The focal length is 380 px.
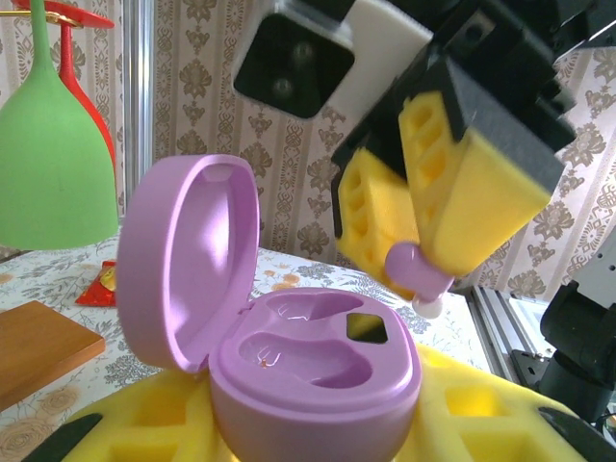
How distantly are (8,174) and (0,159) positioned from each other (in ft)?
0.03

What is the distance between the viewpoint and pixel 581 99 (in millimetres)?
600

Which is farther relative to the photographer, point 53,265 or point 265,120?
point 265,120

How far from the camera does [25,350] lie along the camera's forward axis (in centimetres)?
37.2

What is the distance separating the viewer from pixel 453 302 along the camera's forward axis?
2.146ft

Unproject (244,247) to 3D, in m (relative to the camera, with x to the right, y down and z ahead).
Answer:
(-0.018, 0.005, 0.104)

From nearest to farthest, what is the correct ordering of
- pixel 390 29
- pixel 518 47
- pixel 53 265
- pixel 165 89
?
pixel 518 47, pixel 390 29, pixel 53 265, pixel 165 89

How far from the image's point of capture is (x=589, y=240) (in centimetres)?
66.1

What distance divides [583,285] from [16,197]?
19.56 inches

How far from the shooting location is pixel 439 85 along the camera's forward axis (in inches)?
4.85

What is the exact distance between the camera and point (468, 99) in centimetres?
11.5

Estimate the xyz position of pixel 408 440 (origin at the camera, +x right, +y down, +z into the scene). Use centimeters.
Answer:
(1.6, 3.5, 6.2)

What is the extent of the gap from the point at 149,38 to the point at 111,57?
0.274 feet

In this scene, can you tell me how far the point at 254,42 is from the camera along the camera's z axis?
0.14m

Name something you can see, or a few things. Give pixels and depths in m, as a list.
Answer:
- earbud [417,274]: 0.111 m

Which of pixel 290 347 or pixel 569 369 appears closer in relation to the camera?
pixel 290 347

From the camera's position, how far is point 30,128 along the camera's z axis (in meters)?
0.24

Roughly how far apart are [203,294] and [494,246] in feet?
0.27
